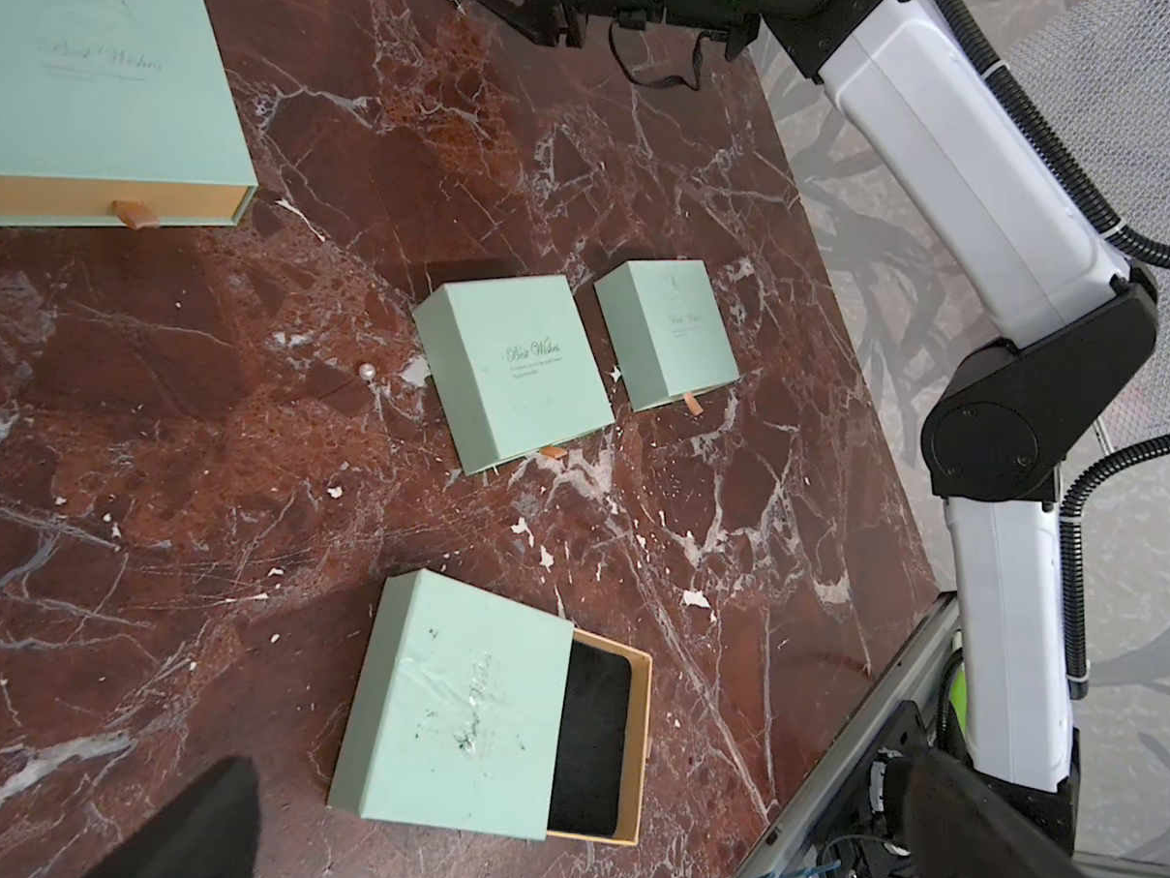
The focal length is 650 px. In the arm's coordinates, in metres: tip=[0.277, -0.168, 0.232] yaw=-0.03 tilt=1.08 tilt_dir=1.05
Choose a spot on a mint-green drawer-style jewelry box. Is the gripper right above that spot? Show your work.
Mint-green drawer-style jewelry box: at (461, 698)
Going straight down, the gripper lands at: (202, 756)
Gap right in the picture ≈ 0.089 m
Gap up in the picture ≈ 0.020 m
Picture right, in the arm's axes = (cos(yaw), sin(yaw)) = (cos(-0.03), sin(-0.03)) = (1.000, -0.030)
Picture up, in the arm's axes = (-sin(yaw), cos(yaw)) = (0.030, 1.000)
Move = gap right × picture right + gap up × picture up = 0.089 × (1.000, -0.030) + 0.020 × (0.030, 1.000) = (0.090, 0.017) m
New position = tip + move = (0.277, -0.168) + (0.090, 0.017) = (0.367, -0.151) m
Distance to move = √(0.090² + 0.017²) = 0.092 m
Lined up (within 0.02 m)? 0.092 ≥ 0.02, so no
